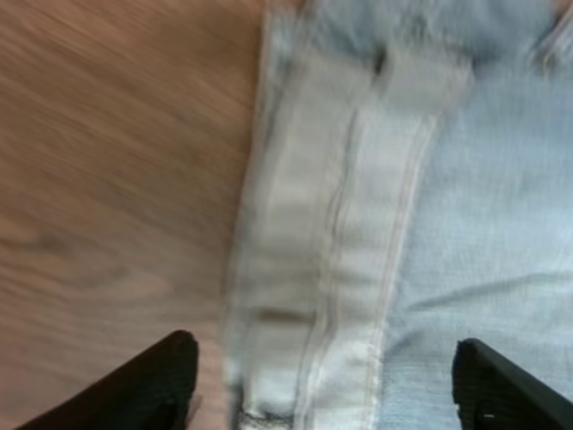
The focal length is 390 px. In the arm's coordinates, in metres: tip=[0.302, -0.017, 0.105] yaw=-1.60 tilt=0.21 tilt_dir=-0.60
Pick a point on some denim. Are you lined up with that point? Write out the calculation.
Denim: at (476, 197)
Where the gripper would land: (302, 219)
Gap right in the picture ~ 0.092 m
Gap up in the picture ~ 0.013 m
Picture right, in the arm's axes = (cos(yaw), sin(yaw)) = (cos(-1.60), sin(-1.60)) = (-0.029, -1.000)
Picture up, in the arm's axes = (-sin(yaw), cos(yaw)) = (1.000, -0.029)
Move = gap right * picture right + gap up * picture up = 0.092 * (-0.029, -1.000) + 0.013 * (1.000, -0.029) = (0.010, -0.092) m
Target = tip + move = (0.302, -0.017) + (0.010, -0.092) = (0.312, -0.109) m
Length of the move = sqrt(0.010**2 + (-0.092)**2) = 0.093 m
Lined up (within 0.02 m)? 0.093 >= 0.02, so no
